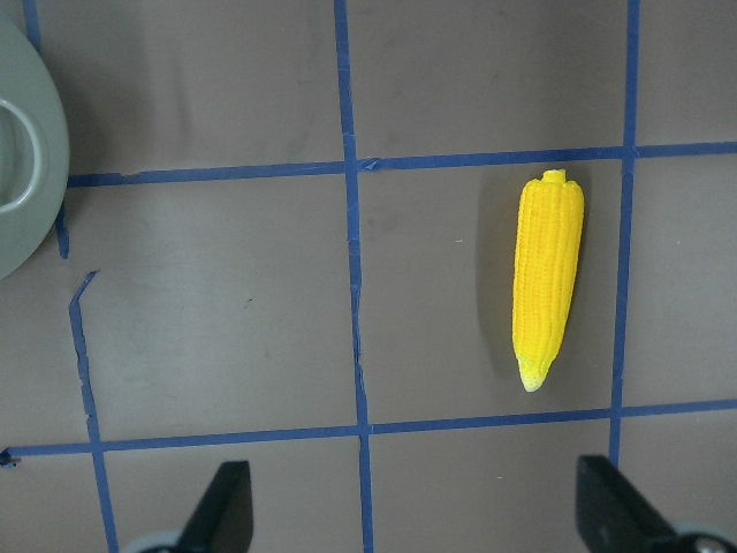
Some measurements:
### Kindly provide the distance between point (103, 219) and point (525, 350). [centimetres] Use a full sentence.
distance from point (103, 219) to point (525, 350) is roughly 37.1cm

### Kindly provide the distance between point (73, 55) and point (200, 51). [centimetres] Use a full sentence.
distance from point (73, 55) to point (200, 51) is roughly 10.0cm

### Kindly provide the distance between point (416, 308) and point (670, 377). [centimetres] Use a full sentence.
distance from point (416, 308) to point (670, 377) is roughly 25.1cm

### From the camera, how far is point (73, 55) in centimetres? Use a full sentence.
Point (73, 55) sits 41.9cm from the camera.

